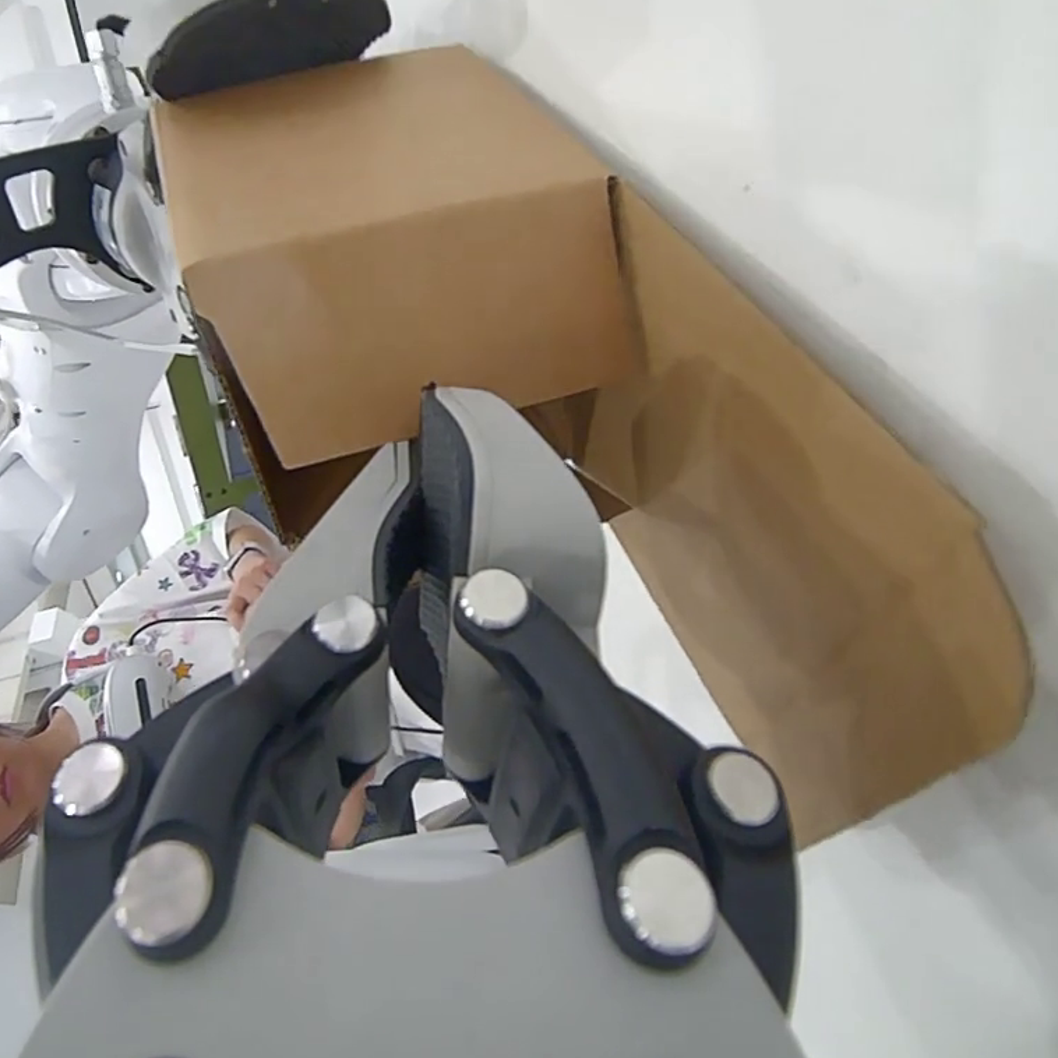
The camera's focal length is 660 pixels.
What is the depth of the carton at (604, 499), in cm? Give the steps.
Real size ≈ 18.9 cm
Endpoints: (186, 102), (913, 791)
Apparent size = √((913 - 186)² + (791 - 102)²) = 1002 px
Distance = focal length · real size / apparent size = 660 · 18.9 / 1002 = 12.4 cm
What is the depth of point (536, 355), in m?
0.131
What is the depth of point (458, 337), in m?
0.125
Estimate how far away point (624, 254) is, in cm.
12.3
